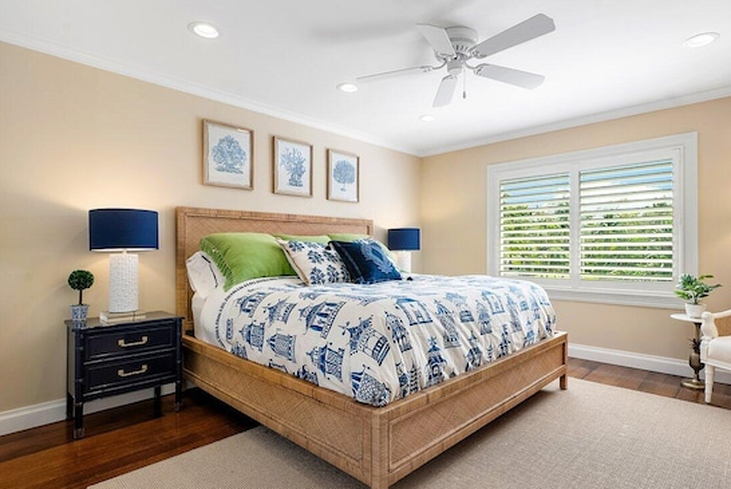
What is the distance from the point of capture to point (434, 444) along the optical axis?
77.0 inches

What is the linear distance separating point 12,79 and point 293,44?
174cm

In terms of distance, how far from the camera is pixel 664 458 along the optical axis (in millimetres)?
2070

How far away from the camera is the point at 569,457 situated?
212 cm

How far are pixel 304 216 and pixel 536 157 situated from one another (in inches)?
103

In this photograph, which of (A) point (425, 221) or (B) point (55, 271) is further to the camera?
(A) point (425, 221)

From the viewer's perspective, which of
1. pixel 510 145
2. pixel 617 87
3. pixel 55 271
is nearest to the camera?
pixel 55 271

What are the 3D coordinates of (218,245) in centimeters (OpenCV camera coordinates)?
(-110, 1, 317)

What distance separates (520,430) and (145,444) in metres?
2.26

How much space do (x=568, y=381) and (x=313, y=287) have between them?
2.36m

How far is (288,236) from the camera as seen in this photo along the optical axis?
3695 millimetres

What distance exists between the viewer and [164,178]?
333 centimetres

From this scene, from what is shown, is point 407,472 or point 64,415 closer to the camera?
point 407,472

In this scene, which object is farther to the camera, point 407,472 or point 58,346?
point 58,346

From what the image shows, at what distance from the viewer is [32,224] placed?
2.75 meters

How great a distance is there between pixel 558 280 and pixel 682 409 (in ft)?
5.75

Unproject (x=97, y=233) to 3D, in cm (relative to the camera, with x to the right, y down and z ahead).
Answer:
(-168, -6, 268)

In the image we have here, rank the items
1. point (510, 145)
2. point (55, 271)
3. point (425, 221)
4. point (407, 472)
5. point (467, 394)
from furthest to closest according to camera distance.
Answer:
point (425, 221) > point (510, 145) > point (55, 271) > point (467, 394) > point (407, 472)

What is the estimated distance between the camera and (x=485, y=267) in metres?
4.87

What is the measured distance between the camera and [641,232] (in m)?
3.70

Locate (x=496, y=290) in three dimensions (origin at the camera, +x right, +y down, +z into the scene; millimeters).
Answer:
(877, 306, 2671)

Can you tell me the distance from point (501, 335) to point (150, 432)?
7.45 feet

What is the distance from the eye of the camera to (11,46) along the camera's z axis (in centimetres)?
271
